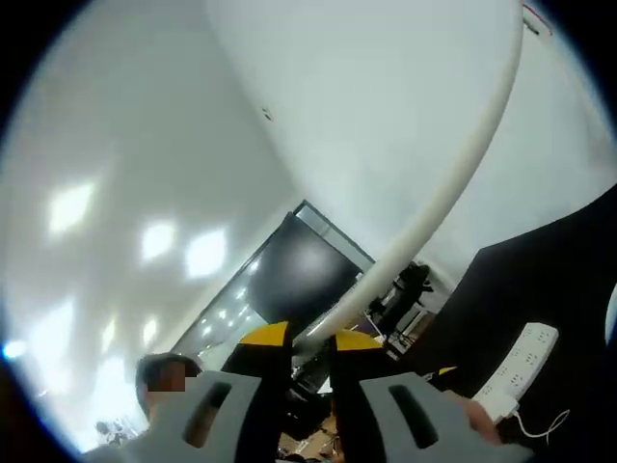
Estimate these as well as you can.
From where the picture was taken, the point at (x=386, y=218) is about 1.36 meters away.
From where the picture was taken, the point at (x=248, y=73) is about 0.98 meters away.
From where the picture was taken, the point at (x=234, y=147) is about 1.55 meters away.
